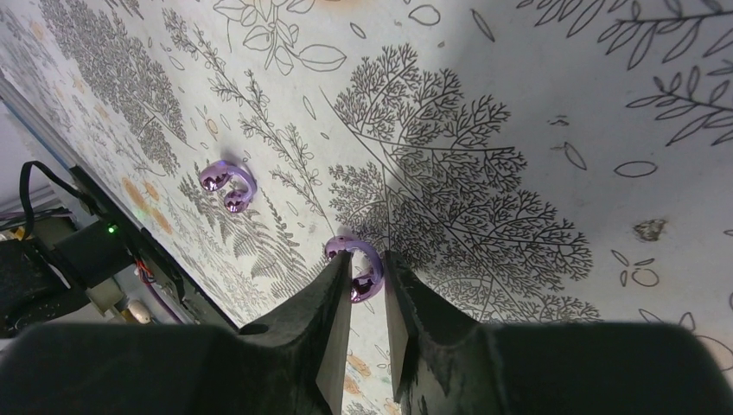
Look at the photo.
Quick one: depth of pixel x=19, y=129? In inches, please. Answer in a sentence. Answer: The camera sees pixel x=19, y=129 at a depth of 21.1 inches.
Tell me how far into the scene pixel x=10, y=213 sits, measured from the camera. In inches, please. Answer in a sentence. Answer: The camera is separated from pixel x=10, y=213 by 24.8 inches.
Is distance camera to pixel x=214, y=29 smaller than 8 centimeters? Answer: no
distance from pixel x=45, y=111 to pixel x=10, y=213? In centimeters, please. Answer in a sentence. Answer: Between pixel x=45, y=111 and pixel x=10, y=213, the distance is 36.4 centimeters.
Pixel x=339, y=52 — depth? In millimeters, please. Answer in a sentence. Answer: Relative to the camera, pixel x=339, y=52 sits at a depth of 113 millimeters.
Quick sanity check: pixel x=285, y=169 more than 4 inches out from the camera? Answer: yes
